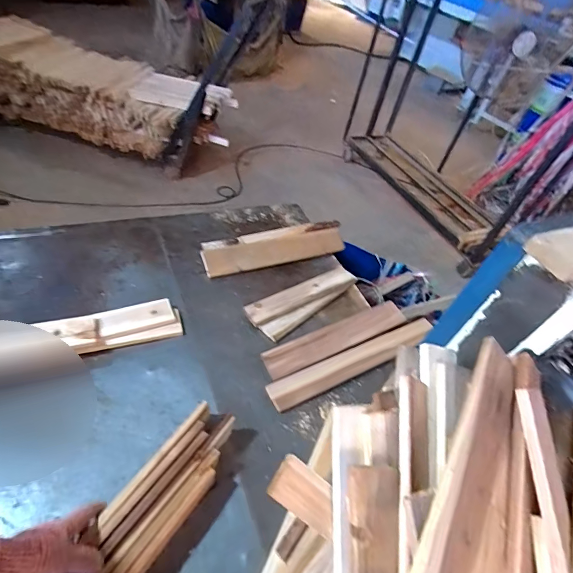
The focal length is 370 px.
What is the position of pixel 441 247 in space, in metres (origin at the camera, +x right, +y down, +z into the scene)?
(0.945, -0.236, 2.238)

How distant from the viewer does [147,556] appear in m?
0.526

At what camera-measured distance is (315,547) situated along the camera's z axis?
1.816ft

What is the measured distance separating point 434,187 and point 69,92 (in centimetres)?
239.6

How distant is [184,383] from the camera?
76.6 centimetres

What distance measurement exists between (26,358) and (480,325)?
0.907 m

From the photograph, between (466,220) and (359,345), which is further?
(466,220)

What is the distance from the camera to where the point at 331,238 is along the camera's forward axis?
112.6 centimetres

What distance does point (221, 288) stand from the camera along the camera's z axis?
97.9cm

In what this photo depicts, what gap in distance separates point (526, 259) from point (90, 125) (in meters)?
2.510

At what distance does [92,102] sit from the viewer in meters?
2.163

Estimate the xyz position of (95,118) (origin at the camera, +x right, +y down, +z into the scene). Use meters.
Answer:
(-1.139, -1.003, 2.196)

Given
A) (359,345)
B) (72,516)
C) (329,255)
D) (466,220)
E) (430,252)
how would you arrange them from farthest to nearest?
(466,220) > (430,252) > (329,255) > (359,345) > (72,516)

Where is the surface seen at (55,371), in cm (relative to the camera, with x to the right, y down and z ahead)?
(-46.3, 17.0, 73.8)

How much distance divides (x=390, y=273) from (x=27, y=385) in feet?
3.897

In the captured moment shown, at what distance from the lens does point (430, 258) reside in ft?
7.177

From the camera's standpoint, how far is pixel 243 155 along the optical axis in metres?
2.765

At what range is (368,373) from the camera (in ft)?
2.853

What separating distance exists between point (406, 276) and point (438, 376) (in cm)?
87.6

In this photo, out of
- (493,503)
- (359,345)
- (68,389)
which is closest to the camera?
(493,503)

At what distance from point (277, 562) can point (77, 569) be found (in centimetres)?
28.2

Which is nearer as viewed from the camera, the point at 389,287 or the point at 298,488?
the point at 298,488
